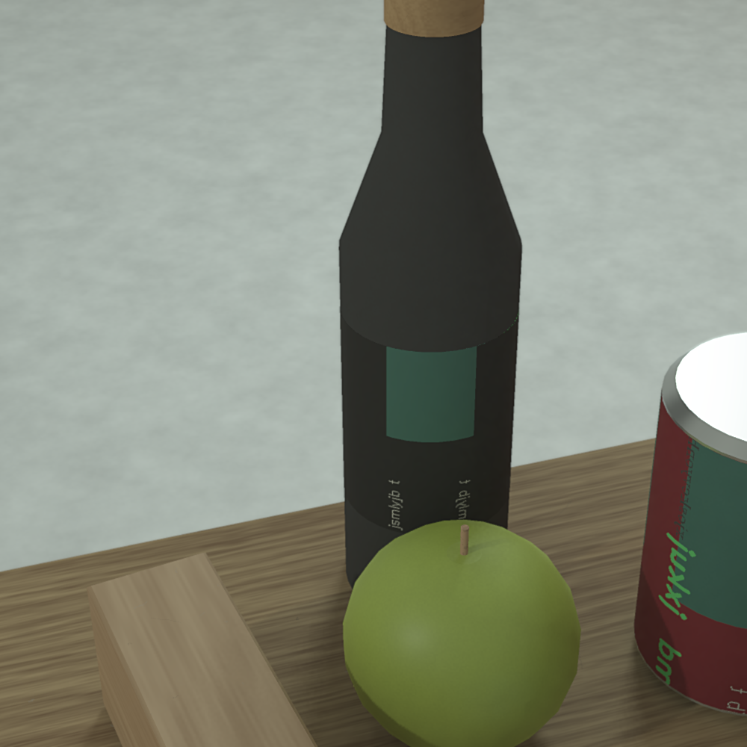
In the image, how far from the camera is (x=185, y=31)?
3021 mm

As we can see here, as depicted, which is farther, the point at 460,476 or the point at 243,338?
the point at 243,338

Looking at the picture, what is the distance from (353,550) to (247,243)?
176.1cm

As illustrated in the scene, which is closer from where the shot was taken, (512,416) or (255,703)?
(255,703)

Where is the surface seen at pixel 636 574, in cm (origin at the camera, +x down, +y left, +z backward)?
(7.5, -9.8, -56.6)

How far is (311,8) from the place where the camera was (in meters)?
3.123

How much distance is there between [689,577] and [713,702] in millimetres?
49

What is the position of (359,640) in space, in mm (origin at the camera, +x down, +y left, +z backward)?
(83, 4, -469)

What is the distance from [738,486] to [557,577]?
0.210 feet

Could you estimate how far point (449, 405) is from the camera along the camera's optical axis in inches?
19.46

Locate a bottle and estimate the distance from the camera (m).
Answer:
(428, 296), 0.471 m

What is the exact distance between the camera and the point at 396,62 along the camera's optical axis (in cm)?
45.0

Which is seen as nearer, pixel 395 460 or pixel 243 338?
pixel 395 460

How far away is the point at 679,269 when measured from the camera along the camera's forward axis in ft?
7.231

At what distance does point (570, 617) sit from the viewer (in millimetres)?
472

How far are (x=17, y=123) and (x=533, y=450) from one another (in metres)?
1.269

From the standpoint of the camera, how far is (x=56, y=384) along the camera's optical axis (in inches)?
77.33

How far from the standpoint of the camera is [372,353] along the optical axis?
0.491 meters
